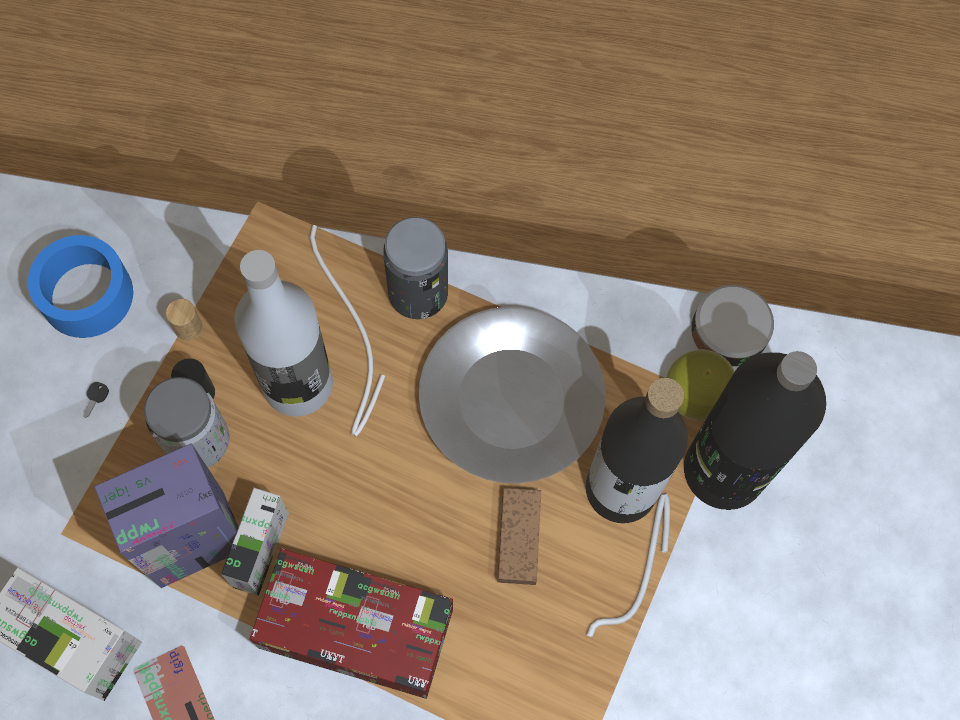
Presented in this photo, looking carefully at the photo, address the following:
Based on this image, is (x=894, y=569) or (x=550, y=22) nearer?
(x=894, y=569)

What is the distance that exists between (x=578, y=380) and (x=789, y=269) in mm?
851

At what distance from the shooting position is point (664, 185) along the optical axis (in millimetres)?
2158

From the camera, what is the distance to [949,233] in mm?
2137

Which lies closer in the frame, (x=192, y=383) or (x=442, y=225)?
(x=192, y=383)

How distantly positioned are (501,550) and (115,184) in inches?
45.44

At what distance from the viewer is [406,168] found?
216.0 centimetres

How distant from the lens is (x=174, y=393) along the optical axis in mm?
1257

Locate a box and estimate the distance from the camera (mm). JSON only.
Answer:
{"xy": [352, 623], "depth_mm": 1231}

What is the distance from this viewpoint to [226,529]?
122.6 centimetres

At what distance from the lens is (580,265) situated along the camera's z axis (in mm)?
2103

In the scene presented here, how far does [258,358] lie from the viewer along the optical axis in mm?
1216

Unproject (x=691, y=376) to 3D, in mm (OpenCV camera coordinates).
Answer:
(218, 17, 1323)

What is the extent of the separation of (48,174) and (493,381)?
1108 mm

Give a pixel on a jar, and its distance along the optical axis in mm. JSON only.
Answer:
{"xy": [186, 419], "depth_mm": 1248}

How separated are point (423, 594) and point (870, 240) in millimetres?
1209

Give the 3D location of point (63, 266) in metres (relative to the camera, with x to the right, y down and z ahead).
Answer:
(-0.458, -0.103, 1.410)

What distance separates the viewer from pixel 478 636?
1.292m

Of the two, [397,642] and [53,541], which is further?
[53,541]
